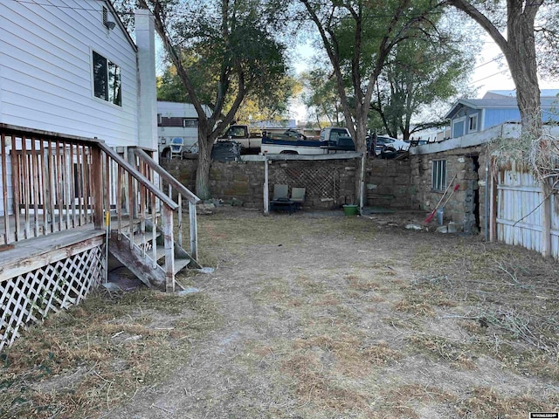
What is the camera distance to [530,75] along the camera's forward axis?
7.71 meters

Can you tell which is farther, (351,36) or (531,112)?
(351,36)

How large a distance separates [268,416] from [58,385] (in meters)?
1.34

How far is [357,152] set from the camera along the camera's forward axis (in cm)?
1234

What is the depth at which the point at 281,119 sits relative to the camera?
30.0 meters

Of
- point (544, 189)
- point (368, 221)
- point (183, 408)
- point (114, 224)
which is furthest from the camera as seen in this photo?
point (368, 221)

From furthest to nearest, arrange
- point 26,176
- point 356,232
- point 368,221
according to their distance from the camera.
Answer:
point 368,221 → point 356,232 → point 26,176

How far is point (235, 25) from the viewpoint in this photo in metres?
11.8

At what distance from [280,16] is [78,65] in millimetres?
7275

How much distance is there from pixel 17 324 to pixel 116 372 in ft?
3.41

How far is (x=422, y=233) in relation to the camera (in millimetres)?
8562

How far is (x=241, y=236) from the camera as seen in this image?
8250mm

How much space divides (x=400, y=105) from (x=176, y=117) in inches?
415

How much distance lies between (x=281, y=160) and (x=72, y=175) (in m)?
9.27

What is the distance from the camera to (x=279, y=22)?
12633mm

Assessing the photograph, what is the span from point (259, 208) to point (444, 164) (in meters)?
5.87

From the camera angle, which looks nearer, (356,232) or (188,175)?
(356,232)

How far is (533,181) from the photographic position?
228 inches

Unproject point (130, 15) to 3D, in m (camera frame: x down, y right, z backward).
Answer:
(-5.70, -4.37, -11.75)

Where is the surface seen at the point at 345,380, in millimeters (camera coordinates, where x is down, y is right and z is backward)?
(1100, 425, -2582)

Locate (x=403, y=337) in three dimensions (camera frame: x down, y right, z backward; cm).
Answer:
(103, 100, -324)

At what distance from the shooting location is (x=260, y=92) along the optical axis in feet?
46.5

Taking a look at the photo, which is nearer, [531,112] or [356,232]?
[531,112]
